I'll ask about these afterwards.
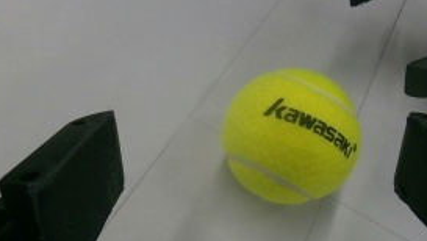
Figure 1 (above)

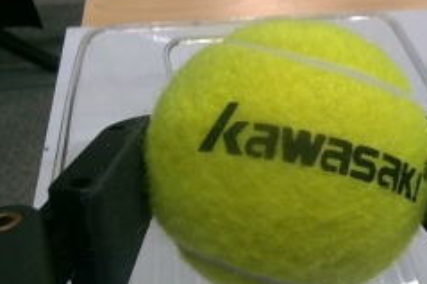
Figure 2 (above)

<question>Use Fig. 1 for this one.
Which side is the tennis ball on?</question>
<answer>Right</answer>
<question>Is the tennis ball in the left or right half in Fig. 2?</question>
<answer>Right</answer>
